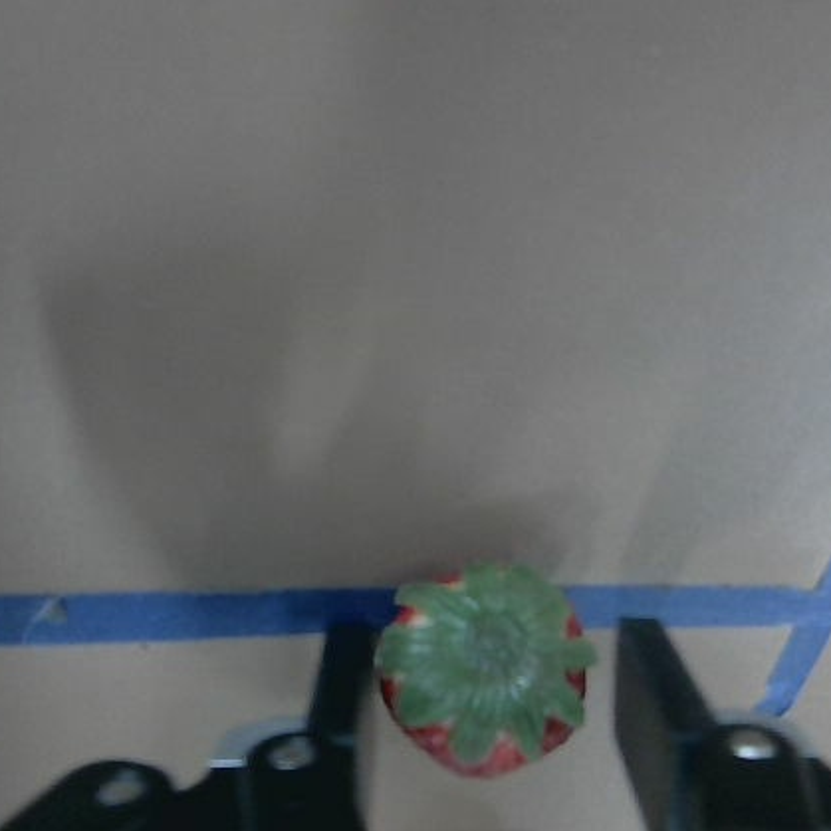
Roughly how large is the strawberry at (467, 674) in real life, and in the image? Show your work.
True span ≈ 3.0 cm
Endpoints: (385, 702), (582, 637)
Apparent span = √((582 − 385)² + (702 − 637)²) = 207 px
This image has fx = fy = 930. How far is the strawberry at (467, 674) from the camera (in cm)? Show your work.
Depth = focal length × true span ÷ apparent span = 930 × 3.0 ÷ 207 = 13.5 cm
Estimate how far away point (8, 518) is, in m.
0.124
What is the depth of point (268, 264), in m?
0.114
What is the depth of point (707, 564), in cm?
16.3
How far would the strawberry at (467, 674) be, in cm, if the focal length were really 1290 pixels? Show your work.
Depth = focal length × true span ÷ apparent span = 1290 × 3.0 ÷ 207 = 18.7 cm
